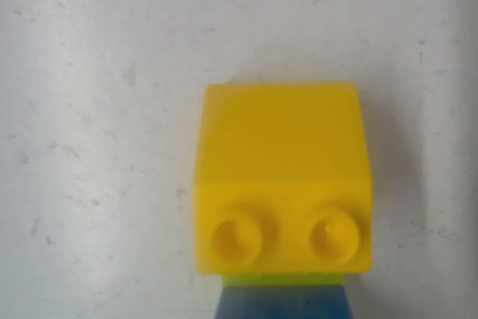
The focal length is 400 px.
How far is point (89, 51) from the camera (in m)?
0.098
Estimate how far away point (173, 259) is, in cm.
10.5
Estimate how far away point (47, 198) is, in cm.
10.3
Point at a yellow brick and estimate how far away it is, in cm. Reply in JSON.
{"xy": [281, 186], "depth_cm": 7.8}
